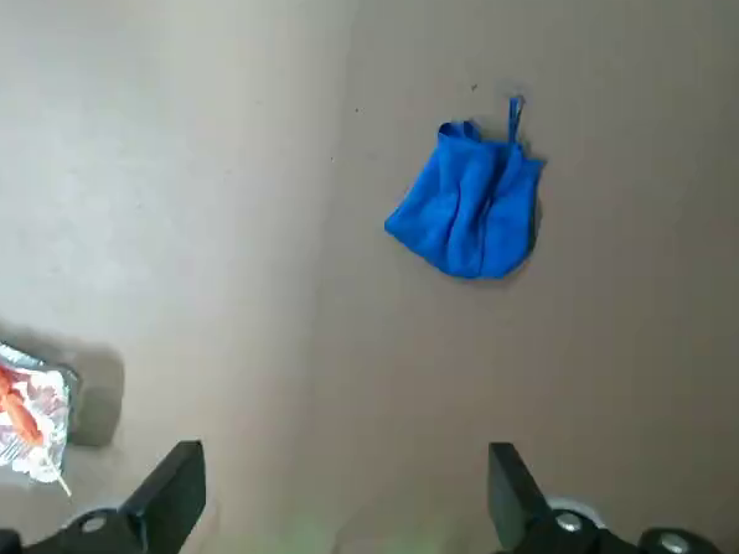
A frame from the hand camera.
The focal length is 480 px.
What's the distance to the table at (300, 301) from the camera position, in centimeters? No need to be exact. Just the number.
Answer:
56
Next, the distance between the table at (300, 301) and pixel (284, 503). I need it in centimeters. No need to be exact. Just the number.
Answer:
29
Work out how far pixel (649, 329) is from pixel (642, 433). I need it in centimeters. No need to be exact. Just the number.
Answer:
14
